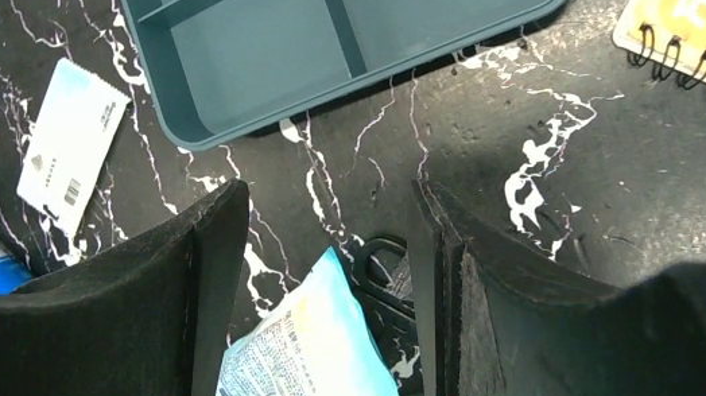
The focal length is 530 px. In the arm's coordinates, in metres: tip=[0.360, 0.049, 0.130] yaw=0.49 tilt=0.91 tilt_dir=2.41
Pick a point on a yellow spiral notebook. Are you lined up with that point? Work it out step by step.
Yellow spiral notebook: at (702, 15)
Spot straight below the gripper: (427, 154)
Gap right in the picture ≈ 0.112 m
Gap up in the picture ≈ 0.059 m
Picture right, in the arm's axes = (cos(yaw), sin(yaw)) = (cos(0.49), sin(0.49)) = (0.882, 0.471)
Picture up, in the arm's axes = (-sin(yaw), cos(yaw)) = (-0.471, 0.882)
Move = gap right × picture right + gap up × picture up = 0.112 × (0.882, 0.471) + 0.059 × (-0.471, 0.882) = (0.071, 0.105) m
Goal = tip + move = (0.360, 0.049) + (0.071, 0.105) = (0.431, 0.154) m
Length of the move = √(0.071² + 0.105²) = 0.127 m
Lined up (within 0.02 m)? 0.127 ≥ 0.02, so no
